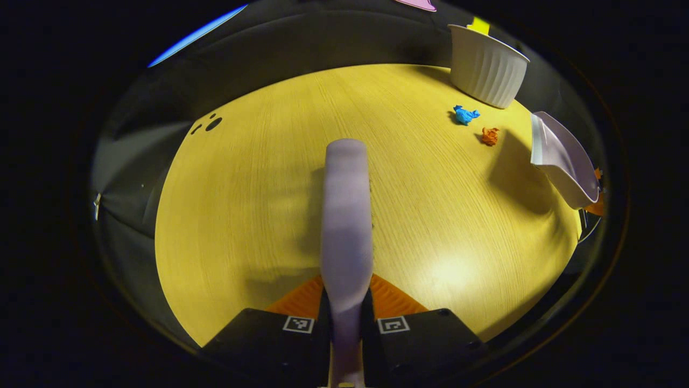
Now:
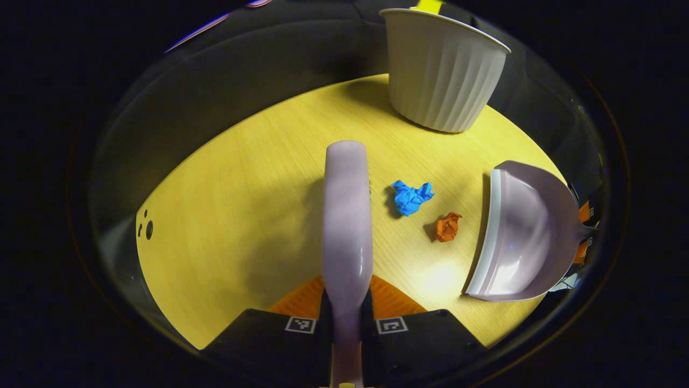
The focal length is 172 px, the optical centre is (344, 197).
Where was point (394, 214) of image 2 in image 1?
[455, 122]
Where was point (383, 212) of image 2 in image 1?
[449, 118]
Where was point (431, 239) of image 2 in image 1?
[480, 141]
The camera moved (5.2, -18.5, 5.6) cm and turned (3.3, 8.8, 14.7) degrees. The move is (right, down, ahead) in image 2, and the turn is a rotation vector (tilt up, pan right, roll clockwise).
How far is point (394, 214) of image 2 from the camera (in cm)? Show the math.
Same point in image 1: (455, 122)
Lens distortion: too large to triangulate
Depth ≈ 18.4 cm
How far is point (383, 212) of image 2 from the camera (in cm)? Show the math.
Same point in image 1: (449, 118)
Lens distortion: too large to triangulate
Depth ≈ 18.6 cm
